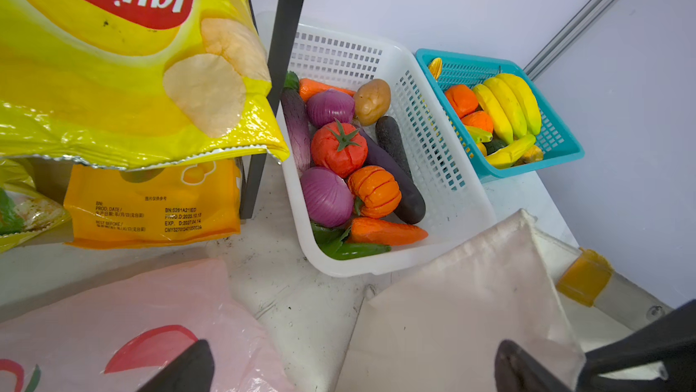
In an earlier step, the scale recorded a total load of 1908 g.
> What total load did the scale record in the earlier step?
The scale recorded a total load of 1908 g.
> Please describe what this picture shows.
The picture shows a white basket of vegetables and a teal basket of fruit on a pale surface, with yellow and orange snack packets, a pink bag with a printed design and a cream-coloured fabric item nearby.
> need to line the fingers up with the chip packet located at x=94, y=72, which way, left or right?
left
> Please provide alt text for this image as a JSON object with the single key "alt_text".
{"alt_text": "Two plastic baskets of produce on a pale surface, beside brightly coloured snack packets and a cream-coloured fabric item."}
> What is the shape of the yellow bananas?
Long and curved
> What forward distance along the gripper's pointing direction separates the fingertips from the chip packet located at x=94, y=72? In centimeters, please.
7.8
